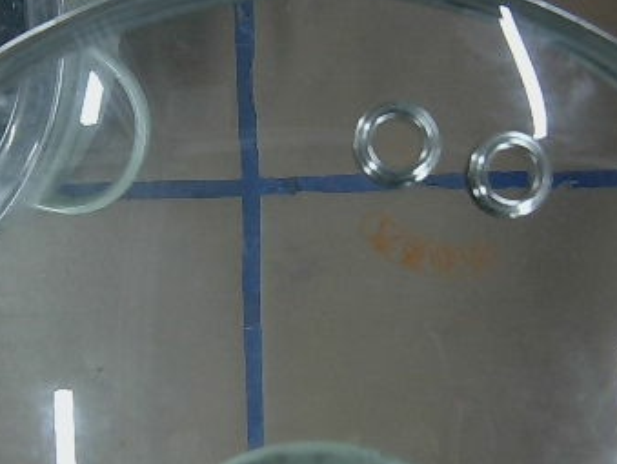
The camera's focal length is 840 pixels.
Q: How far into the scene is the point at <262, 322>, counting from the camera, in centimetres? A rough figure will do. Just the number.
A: 50
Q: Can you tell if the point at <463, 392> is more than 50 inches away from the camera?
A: No
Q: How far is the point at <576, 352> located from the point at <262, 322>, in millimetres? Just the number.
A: 188
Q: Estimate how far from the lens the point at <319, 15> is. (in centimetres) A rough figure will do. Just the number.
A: 45
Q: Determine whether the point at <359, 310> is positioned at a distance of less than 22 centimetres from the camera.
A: No
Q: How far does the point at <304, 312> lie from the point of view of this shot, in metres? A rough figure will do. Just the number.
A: 0.50
